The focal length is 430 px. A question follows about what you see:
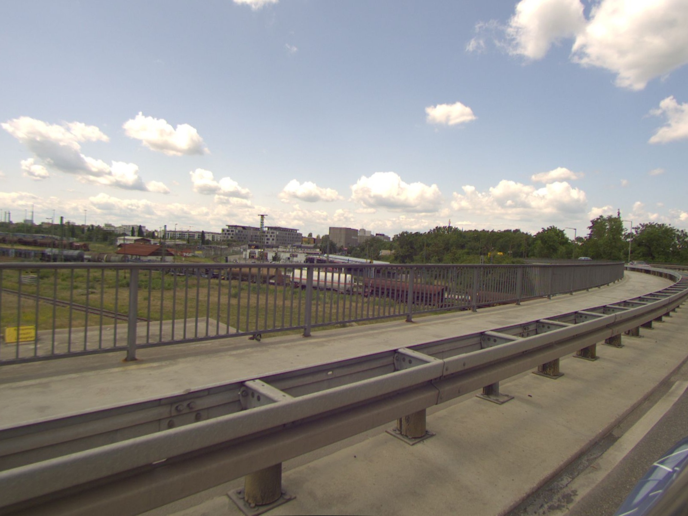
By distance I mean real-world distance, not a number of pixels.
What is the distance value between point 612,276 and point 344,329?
3141 centimetres

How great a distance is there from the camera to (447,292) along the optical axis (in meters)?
8.53

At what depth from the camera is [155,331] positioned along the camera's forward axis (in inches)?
1634

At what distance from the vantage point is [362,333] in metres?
46.6

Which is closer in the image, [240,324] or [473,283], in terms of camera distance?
[473,283]

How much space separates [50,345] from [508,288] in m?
37.4

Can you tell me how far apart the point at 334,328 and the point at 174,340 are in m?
17.4

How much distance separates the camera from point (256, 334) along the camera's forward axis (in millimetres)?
43161

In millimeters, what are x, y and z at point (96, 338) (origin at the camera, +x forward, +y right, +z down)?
(37061, -22079, 6906)

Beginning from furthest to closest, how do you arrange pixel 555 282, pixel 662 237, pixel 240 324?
pixel 662 237, pixel 240 324, pixel 555 282

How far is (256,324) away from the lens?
155 ft

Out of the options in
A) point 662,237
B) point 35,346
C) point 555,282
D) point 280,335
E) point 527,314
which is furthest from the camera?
point 662,237

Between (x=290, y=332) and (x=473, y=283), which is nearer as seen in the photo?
(x=473, y=283)

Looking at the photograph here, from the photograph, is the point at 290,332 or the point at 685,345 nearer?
the point at 685,345

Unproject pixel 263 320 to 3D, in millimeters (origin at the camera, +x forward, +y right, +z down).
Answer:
(50492, -9633, 7116)

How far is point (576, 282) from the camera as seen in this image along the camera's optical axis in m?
14.6

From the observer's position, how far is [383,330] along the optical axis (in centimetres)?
4883

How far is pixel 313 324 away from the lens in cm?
5032

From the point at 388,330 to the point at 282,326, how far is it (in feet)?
39.4

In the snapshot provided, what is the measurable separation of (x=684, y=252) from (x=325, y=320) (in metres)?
72.9

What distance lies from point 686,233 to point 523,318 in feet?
310

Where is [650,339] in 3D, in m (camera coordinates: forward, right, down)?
(7.53, 5.19, 1.33)

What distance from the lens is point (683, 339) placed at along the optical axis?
795cm
